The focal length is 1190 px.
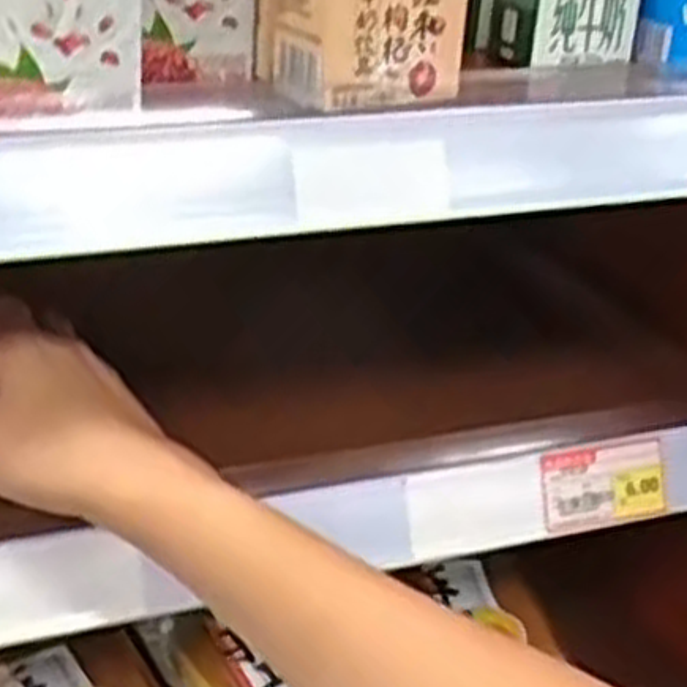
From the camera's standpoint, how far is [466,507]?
1.831ft

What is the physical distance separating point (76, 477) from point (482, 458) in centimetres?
22.1

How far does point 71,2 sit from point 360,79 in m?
0.115

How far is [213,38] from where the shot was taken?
0.478 m

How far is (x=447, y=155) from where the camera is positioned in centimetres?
46.6

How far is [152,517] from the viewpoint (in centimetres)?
41.5

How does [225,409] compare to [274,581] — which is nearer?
[274,581]

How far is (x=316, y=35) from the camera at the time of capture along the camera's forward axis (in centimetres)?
44.7

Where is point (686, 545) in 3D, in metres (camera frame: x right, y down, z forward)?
(0.201, 0.119, 0.715)

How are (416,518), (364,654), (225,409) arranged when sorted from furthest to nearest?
(225,409) > (416,518) > (364,654)

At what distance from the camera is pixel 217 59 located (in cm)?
48.3

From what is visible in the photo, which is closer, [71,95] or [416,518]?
[71,95]

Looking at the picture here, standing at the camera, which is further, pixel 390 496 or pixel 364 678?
pixel 390 496

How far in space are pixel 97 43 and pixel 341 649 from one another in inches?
8.77

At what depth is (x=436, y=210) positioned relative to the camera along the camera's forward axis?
1.538ft

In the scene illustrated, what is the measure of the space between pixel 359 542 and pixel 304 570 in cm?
15.6

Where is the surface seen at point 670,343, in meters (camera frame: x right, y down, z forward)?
(0.188, 0.000, 0.702)

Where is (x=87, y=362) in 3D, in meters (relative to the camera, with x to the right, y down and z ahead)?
(-0.104, 0.008, 0.478)

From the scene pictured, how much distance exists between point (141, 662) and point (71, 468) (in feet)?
0.880

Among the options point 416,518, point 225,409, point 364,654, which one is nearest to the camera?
point 364,654

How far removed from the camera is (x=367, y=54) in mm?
454

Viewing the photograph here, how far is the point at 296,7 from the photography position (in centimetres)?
45.5

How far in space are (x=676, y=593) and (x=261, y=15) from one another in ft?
1.472
